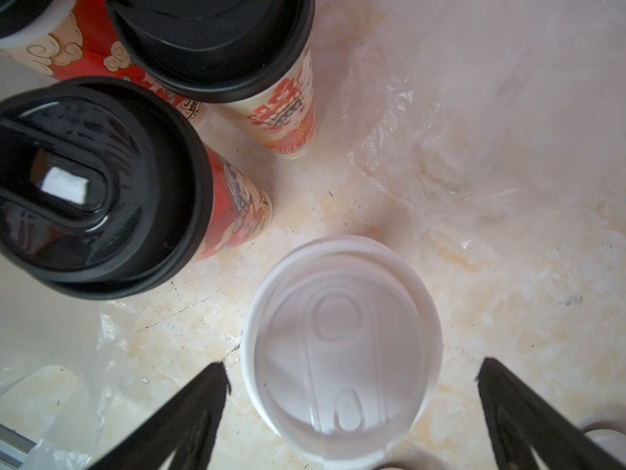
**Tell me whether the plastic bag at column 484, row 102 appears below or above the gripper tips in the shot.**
Above.

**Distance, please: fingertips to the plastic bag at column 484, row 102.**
12.2 in.

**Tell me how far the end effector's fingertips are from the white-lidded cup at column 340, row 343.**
0.5 in.

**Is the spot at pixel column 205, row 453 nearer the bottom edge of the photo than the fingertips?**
Yes.

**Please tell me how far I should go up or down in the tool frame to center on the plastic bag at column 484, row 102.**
Up: 3.0 in.

